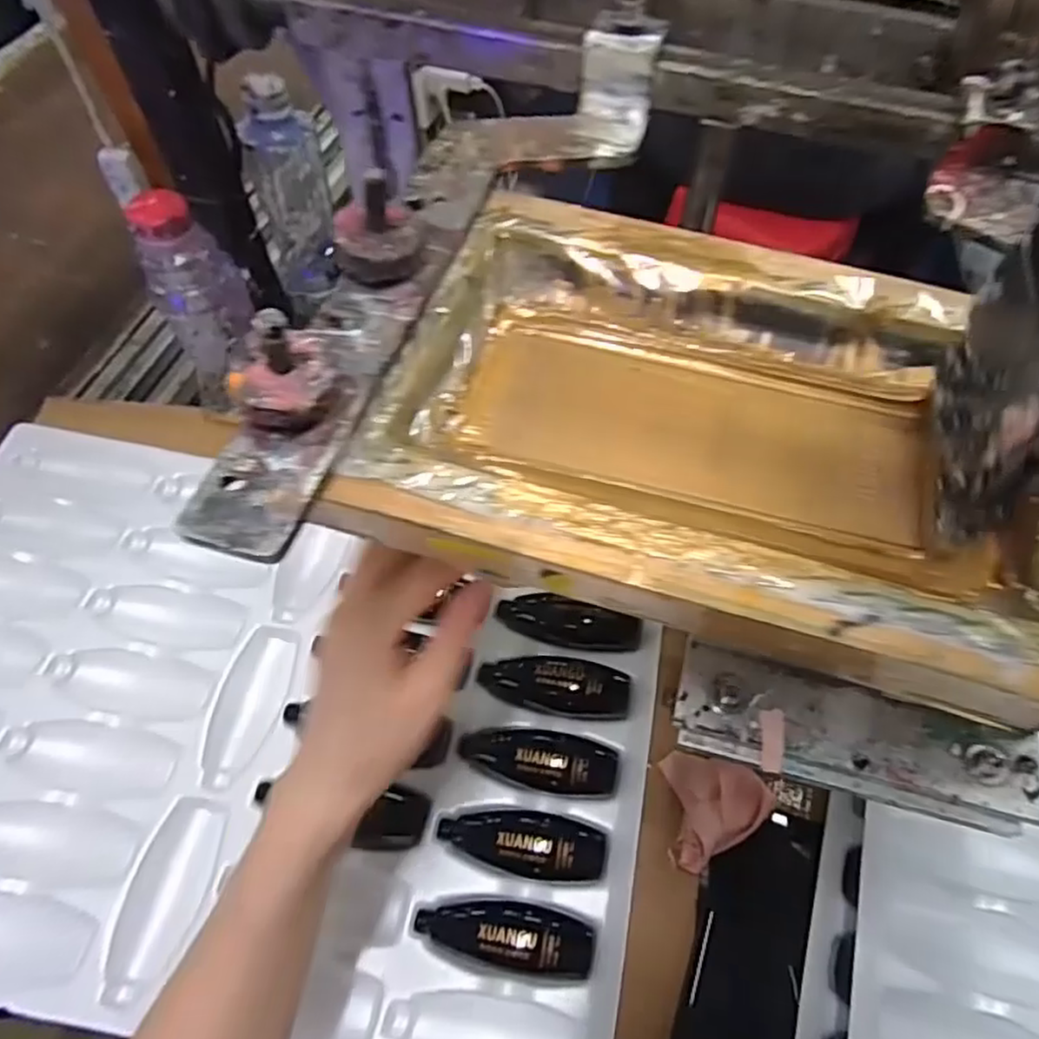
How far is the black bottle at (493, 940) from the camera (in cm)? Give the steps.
Edges: (414, 919), (595, 951)
Actual size ≈ 10.4 cm
Apparent size = sqrt((595 - 414)^2 + (951 - 919)^2) = 184 px
Focal length ≈ 690 px
Distance from the camera = focal length * actual size / apparent size = 690 * 10.4 / 184 = 39.0 cm
